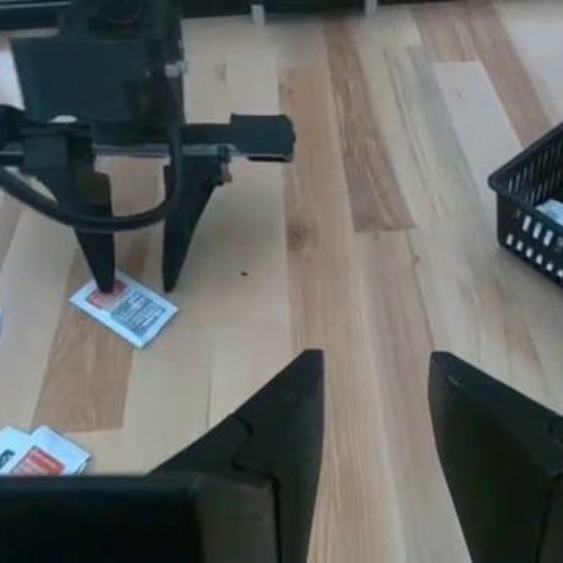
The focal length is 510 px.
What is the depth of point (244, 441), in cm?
6.6
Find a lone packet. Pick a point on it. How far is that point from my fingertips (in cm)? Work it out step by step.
Where the fingertips would meet: pixel (378, 367), depth ≈ 10.9 cm
Lone packet: pixel (127, 310), depth ≈ 28.7 cm
Forward = object depth - fingertip depth = 28.7 - 10.9 = 17.8 cm
Right of the fingertips ≈ -12.5 cm
Down from the fingertips ≈ -0.2 cm
Distance = sqrt(forward^2 + right^2 + down^2) = sqrt(17.8^2 + (-12.5)^2 + (-0.2)^2) = 21.8 cm
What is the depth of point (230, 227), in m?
0.323
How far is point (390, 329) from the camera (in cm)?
27.9
